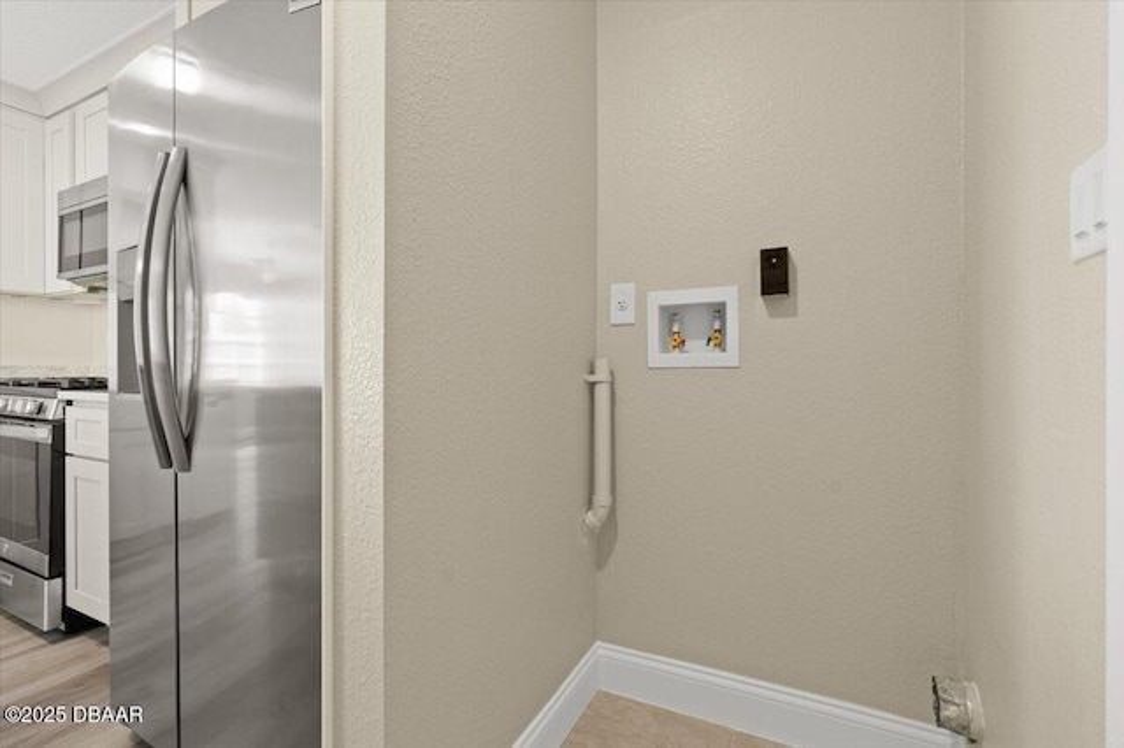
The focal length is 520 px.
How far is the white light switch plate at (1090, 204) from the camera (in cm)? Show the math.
Endpoints: (1087, 158), (1087, 258)
True size ~ 11.8 cm
Size in pixels = 258 - 158 = 100 px
Depth = focal length * true size / size in pixels = 520 * 11.8 / 100 = 61.4 cm
